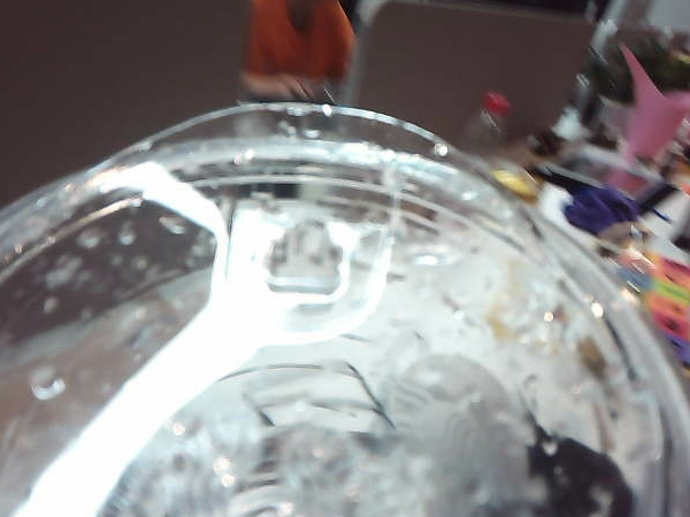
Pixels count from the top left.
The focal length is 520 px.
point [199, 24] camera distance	45.7 cm
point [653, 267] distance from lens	82.4 cm
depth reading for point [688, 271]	83.2 cm
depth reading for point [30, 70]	37.5 cm
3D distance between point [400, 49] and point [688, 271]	57.3 cm
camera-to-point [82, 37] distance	38.9 cm
